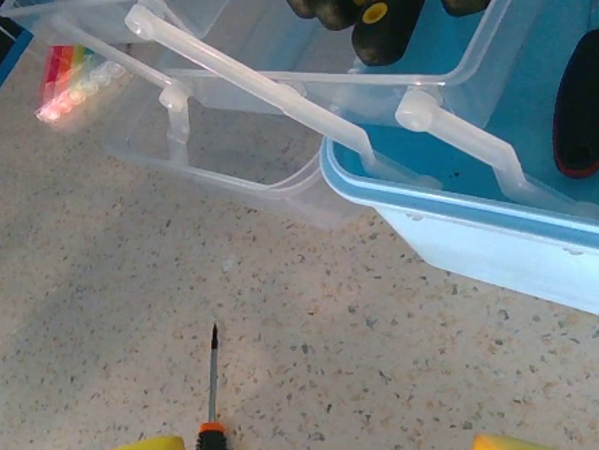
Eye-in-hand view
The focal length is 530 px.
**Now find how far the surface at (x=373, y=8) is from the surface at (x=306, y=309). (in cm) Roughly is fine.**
Just about 13 cm.

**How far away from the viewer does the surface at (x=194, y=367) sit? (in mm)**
The camera is 255 mm from the surface at (x=194, y=367).

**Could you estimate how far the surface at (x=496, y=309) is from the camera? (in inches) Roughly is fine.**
It's 7 in away.

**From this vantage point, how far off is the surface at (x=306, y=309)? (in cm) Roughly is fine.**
Maybe 24 cm.

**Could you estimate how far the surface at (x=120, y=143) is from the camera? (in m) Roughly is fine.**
I'd estimate 0.40 m.

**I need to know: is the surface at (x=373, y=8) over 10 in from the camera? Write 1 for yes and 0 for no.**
0

